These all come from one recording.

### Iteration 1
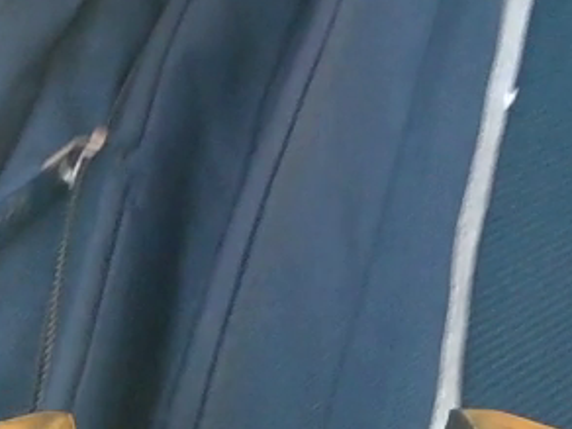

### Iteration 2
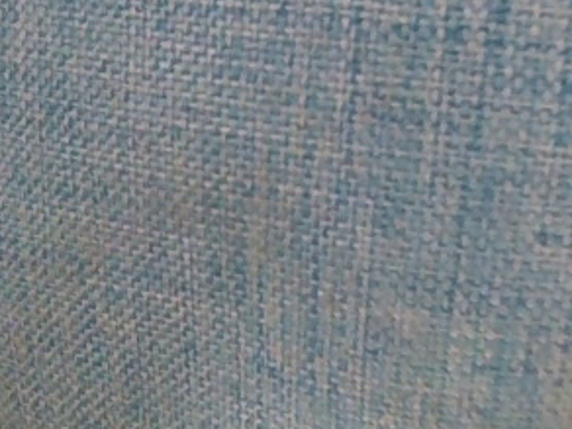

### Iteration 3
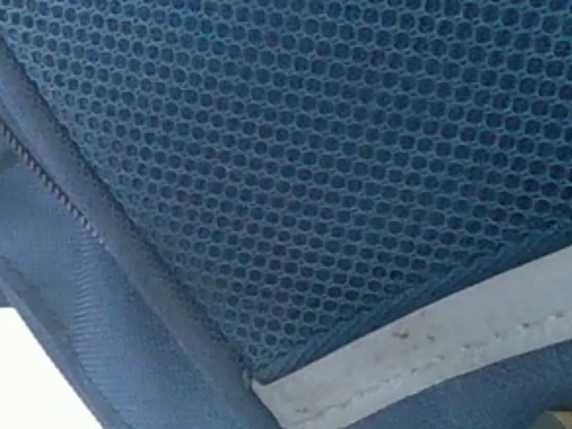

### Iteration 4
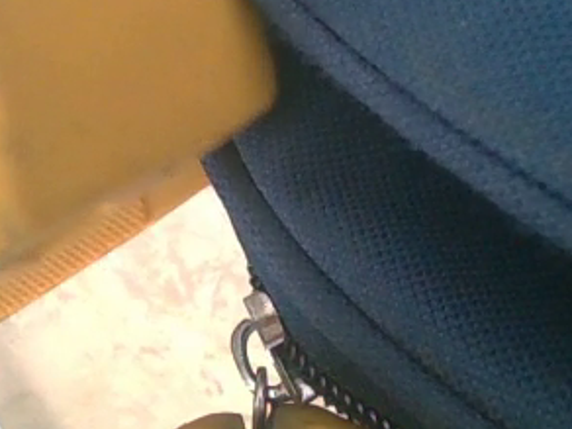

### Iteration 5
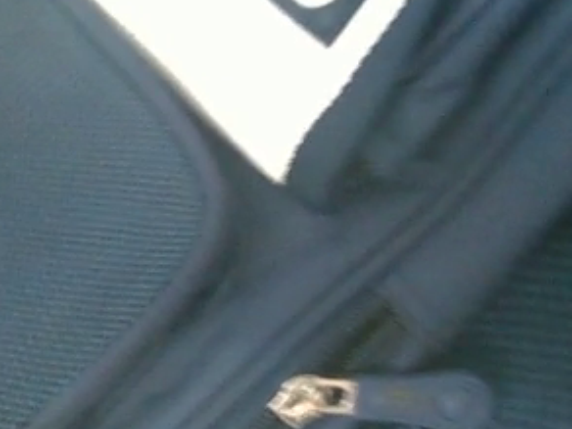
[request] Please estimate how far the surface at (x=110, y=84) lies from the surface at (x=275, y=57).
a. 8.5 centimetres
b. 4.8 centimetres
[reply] b. 4.8 centimetres
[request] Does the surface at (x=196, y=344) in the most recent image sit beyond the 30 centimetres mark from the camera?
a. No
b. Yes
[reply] a. No
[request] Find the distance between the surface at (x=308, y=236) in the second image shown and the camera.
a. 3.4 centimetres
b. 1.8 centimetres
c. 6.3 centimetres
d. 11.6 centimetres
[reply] c. 6.3 centimetres
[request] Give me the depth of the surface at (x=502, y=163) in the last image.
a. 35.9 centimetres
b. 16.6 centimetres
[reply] b. 16.6 centimetres
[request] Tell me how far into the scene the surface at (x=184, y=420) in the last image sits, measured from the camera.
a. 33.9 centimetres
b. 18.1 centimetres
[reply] b. 18.1 centimetres
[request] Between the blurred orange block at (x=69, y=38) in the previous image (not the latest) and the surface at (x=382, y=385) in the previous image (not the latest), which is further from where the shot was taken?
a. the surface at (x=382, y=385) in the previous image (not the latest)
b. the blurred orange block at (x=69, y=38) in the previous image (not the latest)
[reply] a. the surface at (x=382, y=385) in the previous image (not the latest)
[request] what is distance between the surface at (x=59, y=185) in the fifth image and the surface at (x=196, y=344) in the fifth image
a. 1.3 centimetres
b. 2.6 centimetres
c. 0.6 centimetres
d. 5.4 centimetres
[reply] d. 5.4 centimetres
